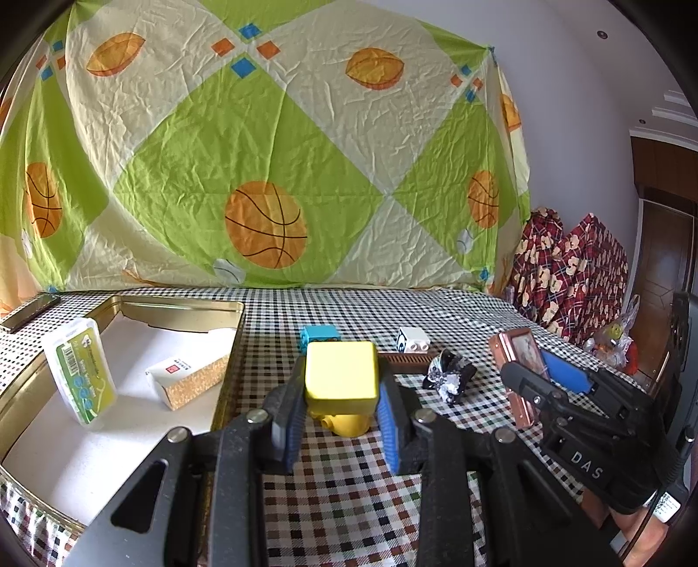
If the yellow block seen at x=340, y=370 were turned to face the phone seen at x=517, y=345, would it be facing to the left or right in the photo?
right
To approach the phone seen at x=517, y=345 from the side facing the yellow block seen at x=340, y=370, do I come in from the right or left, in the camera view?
left
